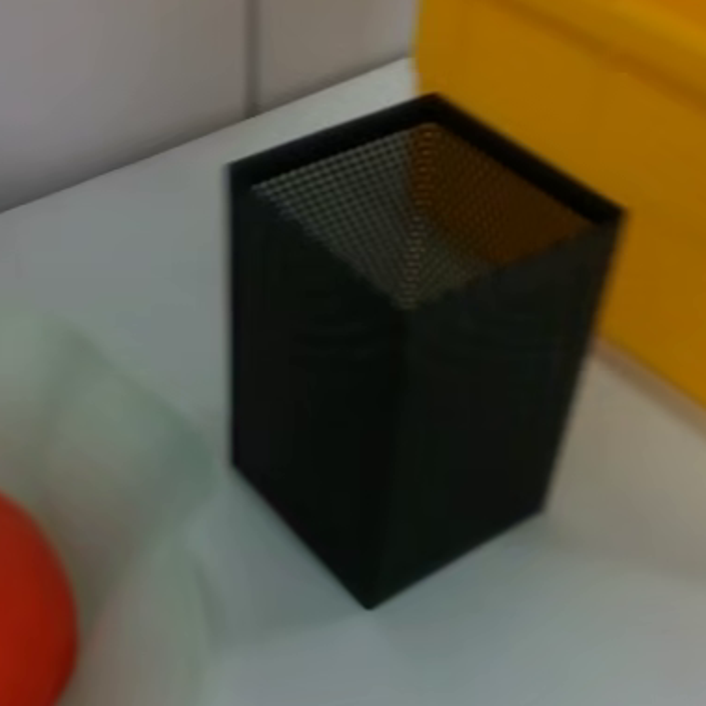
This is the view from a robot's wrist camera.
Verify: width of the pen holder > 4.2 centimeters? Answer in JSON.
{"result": true}
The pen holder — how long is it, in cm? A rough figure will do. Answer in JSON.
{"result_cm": 14}
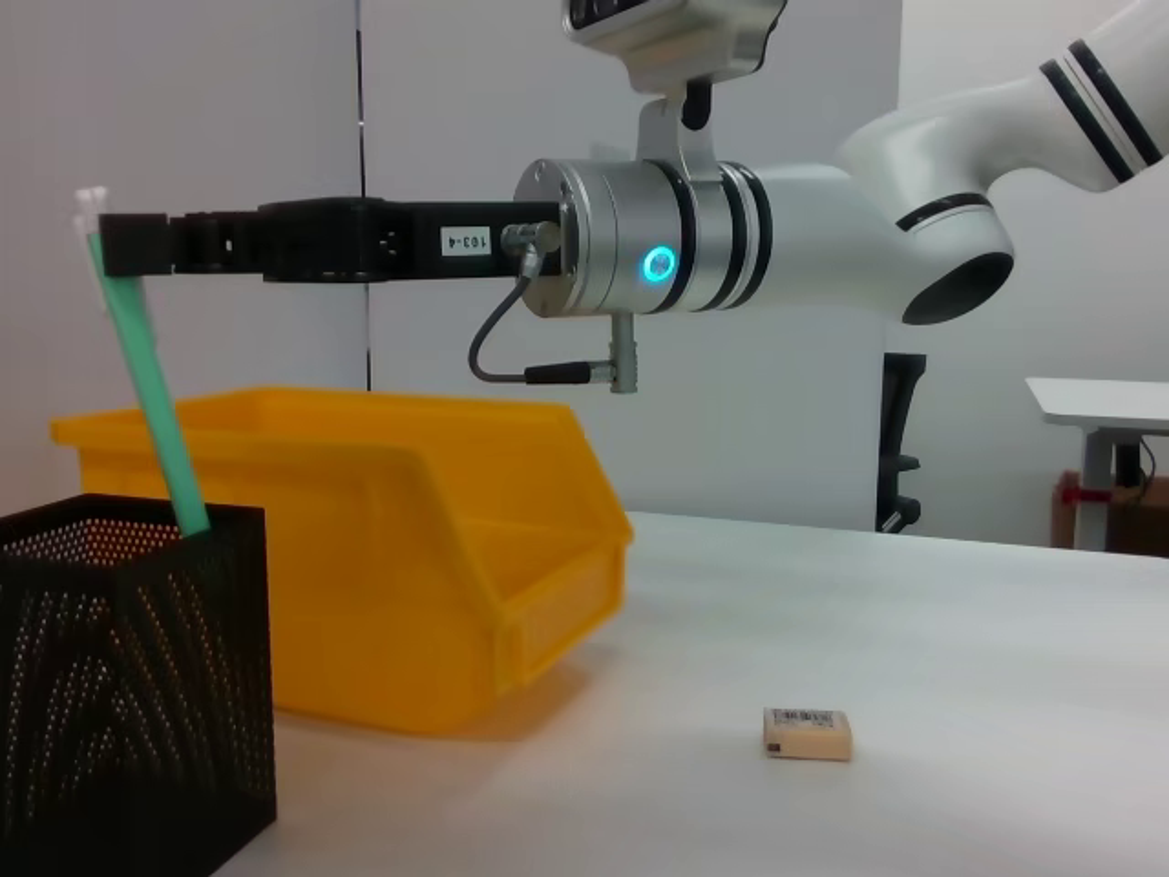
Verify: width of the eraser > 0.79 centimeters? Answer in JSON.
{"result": true}
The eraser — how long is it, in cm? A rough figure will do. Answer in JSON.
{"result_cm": 3}
